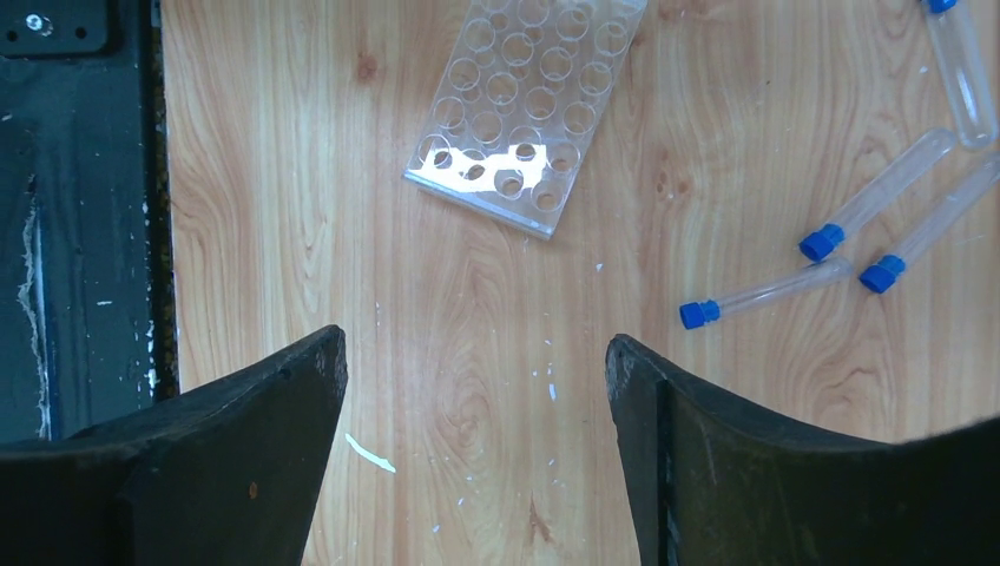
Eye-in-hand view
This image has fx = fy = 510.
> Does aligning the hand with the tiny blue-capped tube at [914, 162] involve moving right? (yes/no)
Yes
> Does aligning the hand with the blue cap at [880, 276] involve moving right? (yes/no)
Yes
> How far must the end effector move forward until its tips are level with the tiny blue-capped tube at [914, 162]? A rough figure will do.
5 in
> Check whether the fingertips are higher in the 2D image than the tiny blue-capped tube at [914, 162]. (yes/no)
No
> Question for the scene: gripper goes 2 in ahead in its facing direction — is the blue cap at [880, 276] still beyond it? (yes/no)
Yes
